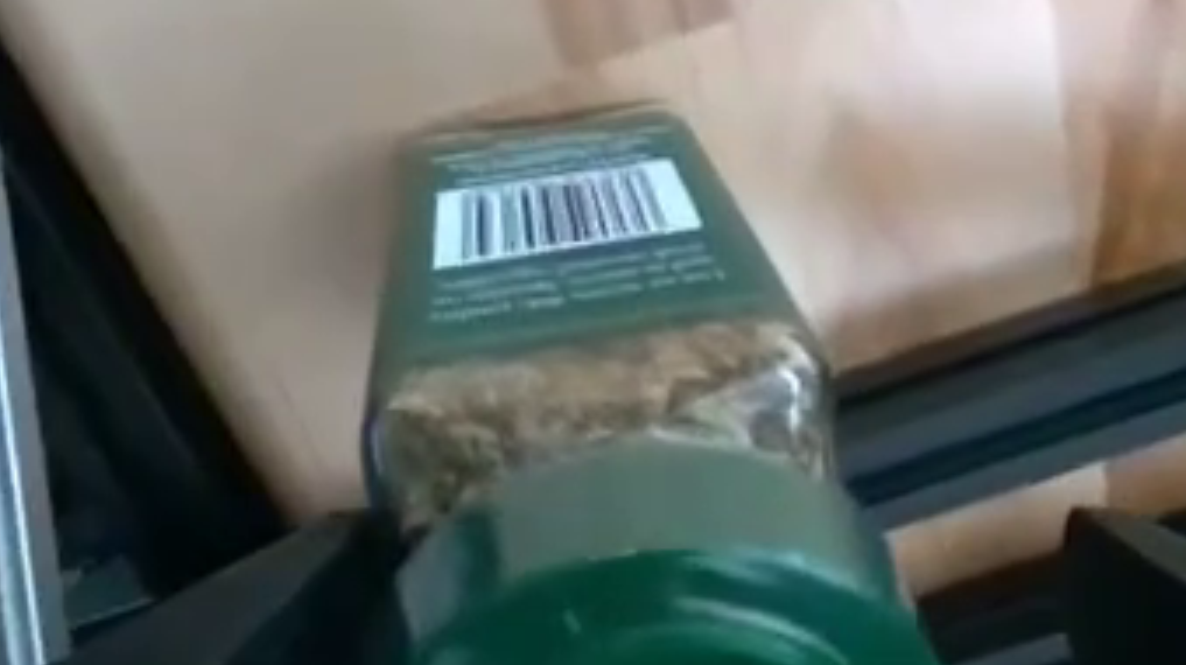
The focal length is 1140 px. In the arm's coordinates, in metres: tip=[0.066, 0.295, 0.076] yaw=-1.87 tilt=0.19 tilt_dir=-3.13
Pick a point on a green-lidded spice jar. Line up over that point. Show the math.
Green-lidded spice jar: at (634, 526)
Spot straight below the gripper: (748, 559)
Offset right in the image ≈ -0.012 m
Offset up in the image ≈ 0.022 m
Image right, in the arm's axes = (cos(yaw), sin(yaw)) = (cos(-1.87), sin(-1.87)) = (-0.295, -0.956)
Image up, in the arm's axes = (-sin(yaw), cos(yaw)) = (0.956, -0.295)
Move = offset right * image right + offset up * image up = -0.012 * (-0.295, -0.956) + 0.022 * (0.956, -0.295) = (0.025, 0.005) m
New position = tip + move = (0.066, 0.295) + (0.025, 0.005) = (0.091, 0.300) m
Length of the move = sqrt(0.025^2 + 0.005^2) = 0.025 m
Lined up already (within 0.02 m)? 0.025 >= 0.02, so no
